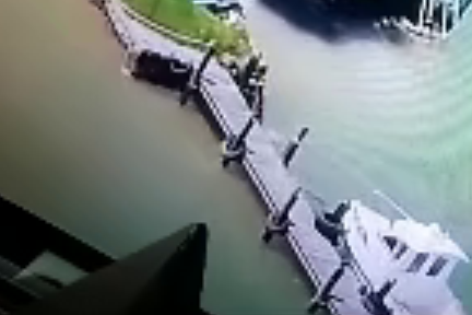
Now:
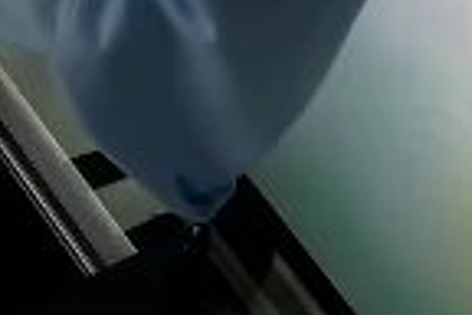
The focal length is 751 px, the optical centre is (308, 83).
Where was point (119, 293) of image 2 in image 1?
on the gripper
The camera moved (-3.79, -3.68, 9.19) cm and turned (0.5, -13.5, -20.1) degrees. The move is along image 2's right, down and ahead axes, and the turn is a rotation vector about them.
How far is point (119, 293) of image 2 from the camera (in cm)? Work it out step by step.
Same point in image 1: it moves with the camera, so can't triangulate
Depth by eye: about 14.5 cm
